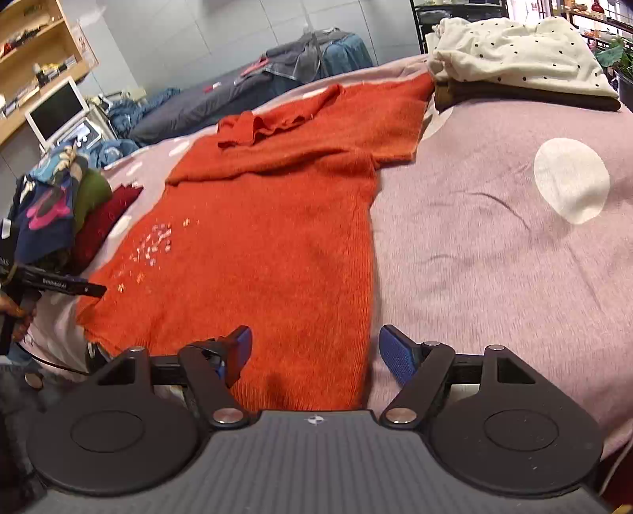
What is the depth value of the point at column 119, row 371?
It's 0.068 meters away.
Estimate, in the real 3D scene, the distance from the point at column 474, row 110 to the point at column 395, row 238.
Close to 0.168 meters.
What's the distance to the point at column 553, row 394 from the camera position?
About 0.051 meters.
